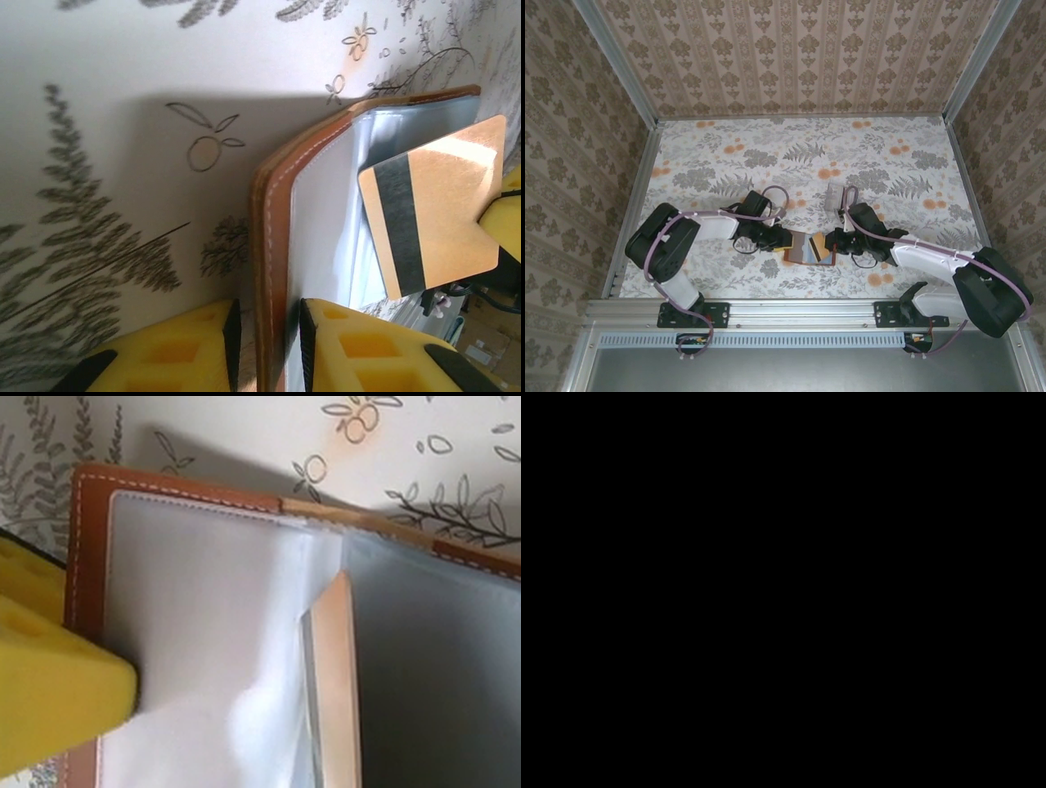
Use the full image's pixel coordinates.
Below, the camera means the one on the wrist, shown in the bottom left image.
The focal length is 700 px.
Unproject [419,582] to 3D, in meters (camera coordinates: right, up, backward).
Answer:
(0.027, 0.001, -0.117)

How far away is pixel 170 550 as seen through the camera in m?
0.166

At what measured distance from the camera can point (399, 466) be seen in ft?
0.429

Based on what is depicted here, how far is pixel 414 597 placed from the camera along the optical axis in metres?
0.118

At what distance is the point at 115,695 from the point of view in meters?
0.168

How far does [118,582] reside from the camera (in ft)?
0.572

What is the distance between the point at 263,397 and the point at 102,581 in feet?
0.194

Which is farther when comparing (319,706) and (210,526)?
(210,526)

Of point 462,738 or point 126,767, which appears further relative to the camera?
point 126,767

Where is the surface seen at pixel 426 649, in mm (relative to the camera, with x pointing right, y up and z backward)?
(28, -10, -115)

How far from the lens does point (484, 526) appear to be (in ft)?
0.387

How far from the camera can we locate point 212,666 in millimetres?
163

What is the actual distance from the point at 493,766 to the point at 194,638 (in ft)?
0.266

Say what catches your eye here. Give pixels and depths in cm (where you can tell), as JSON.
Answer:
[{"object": "tan striped card", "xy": [334, 724], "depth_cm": 10.5}, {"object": "clear sleeves", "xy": [489, 724]}]

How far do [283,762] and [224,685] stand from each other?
2.3 cm

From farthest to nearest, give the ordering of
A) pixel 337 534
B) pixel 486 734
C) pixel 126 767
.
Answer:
pixel 126 767 > pixel 337 534 > pixel 486 734

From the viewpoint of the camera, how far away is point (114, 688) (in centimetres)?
16.7
